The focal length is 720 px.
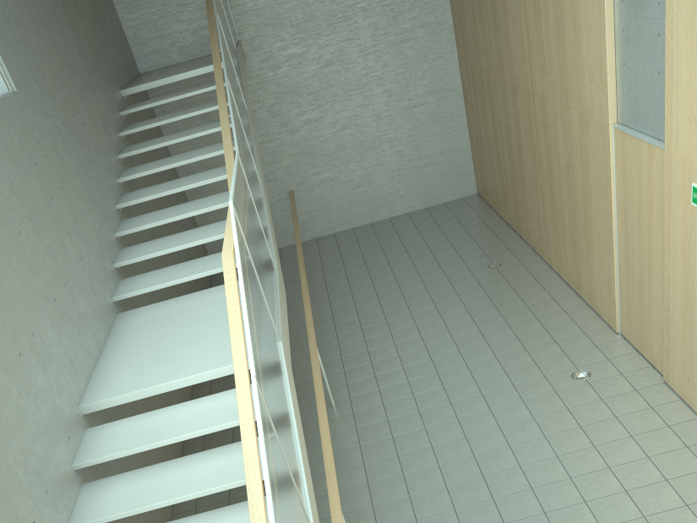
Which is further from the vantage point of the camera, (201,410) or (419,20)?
(419,20)

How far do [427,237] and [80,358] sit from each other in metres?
6.89

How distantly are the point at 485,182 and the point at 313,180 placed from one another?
110 inches

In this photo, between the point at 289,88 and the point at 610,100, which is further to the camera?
the point at 289,88

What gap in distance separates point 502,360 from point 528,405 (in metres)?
0.97

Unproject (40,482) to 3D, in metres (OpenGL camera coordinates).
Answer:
(-1.88, -1.32, -4.27)

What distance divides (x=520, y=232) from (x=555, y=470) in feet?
17.8

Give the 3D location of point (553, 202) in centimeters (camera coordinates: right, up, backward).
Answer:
(239, 66, -878)

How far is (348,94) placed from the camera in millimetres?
12334

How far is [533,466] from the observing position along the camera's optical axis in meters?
5.73

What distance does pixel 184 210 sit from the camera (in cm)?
785

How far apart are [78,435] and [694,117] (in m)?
4.80

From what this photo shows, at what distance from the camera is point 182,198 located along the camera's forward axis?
1209cm

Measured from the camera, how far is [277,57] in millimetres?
12083

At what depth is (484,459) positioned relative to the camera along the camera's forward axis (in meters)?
5.99

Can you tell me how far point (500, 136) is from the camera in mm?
10657

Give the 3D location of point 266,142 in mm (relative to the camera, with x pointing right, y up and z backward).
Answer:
(-1279, 1775, -12426)

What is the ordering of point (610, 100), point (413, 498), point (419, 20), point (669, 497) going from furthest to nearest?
point (419, 20) > point (610, 100) > point (413, 498) > point (669, 497)

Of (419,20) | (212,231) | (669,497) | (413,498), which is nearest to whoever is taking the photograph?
(669,497)

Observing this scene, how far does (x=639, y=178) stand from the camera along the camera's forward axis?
6.37 m

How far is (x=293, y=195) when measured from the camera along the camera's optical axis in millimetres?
12352

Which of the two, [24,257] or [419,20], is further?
[419,20]

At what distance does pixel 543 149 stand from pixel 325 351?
3.40 m
